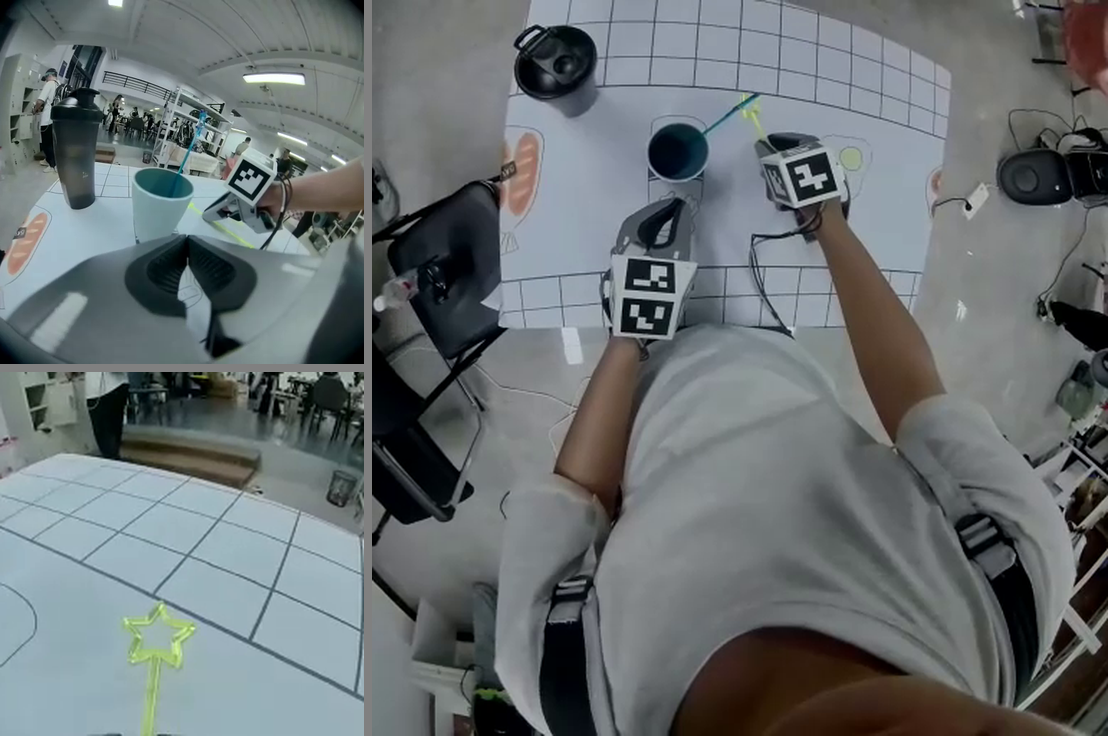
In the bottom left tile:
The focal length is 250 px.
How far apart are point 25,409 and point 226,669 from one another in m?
2.678

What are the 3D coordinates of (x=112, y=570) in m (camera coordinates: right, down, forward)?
(-0.051, 0.011, 0.184)

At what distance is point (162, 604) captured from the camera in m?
0.160

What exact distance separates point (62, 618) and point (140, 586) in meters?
0.057

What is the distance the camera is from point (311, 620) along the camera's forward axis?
15.8 cm

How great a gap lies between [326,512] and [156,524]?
7.371ft

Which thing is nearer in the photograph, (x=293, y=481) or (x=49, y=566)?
(x=49, y=566)

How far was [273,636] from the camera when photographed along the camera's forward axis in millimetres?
146

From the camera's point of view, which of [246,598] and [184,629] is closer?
[184,629]

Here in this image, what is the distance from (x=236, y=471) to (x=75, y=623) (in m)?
2.447

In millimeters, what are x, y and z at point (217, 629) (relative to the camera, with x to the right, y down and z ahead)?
(22, 45, 147)

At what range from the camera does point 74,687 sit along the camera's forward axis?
110 mm

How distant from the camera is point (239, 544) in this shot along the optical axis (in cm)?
21.9

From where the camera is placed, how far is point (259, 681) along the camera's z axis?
122mm

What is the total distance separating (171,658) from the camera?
0.129 meters

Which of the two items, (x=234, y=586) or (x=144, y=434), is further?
(x=144, y=434)

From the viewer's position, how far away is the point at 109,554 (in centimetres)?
19.9

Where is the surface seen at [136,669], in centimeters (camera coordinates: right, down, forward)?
(-2.3, 6.1, 12.2)

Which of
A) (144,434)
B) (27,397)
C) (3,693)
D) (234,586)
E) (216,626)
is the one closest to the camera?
(3,693)

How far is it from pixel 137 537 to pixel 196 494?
0.105m

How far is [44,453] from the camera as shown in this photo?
2236mm

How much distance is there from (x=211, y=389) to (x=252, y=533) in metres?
6.402

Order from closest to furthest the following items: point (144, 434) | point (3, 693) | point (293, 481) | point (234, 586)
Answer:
point (3, 693)
point (234, 586)
point (293, 481)
point (144, 434)
